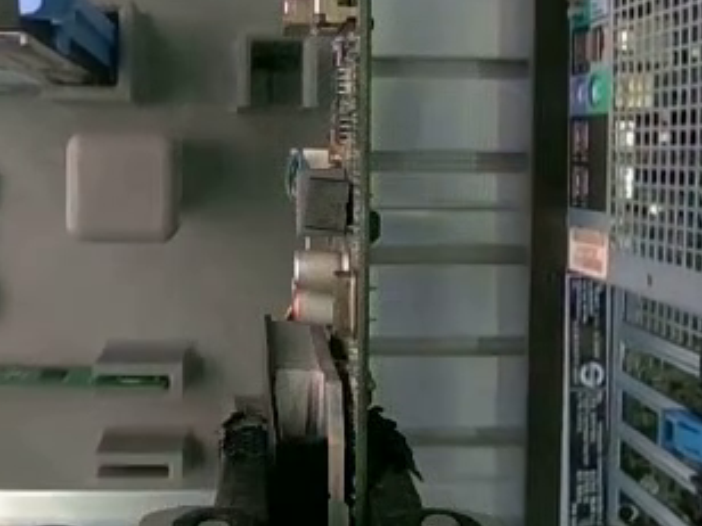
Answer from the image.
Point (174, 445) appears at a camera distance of 37 centimetres.
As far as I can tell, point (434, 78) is 38 centimetres from the camera.
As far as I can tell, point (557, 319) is 38 centimetres from the camera.
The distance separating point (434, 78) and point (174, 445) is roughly 19 centimetres.
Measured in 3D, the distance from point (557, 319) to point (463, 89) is 10 centimetres.
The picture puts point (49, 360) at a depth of 37 centimetres.
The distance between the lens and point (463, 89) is 38 centimetres.
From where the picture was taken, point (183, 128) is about 37 centimetres away.
